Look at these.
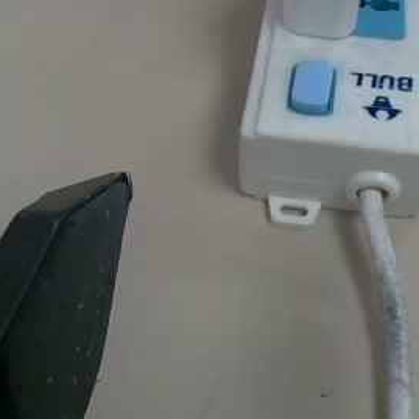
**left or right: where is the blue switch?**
right

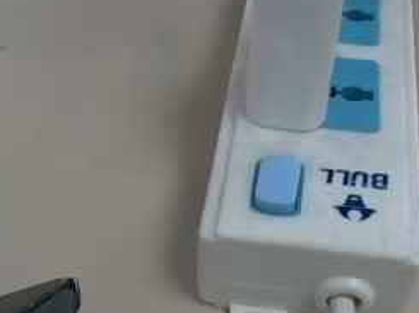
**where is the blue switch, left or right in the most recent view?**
right

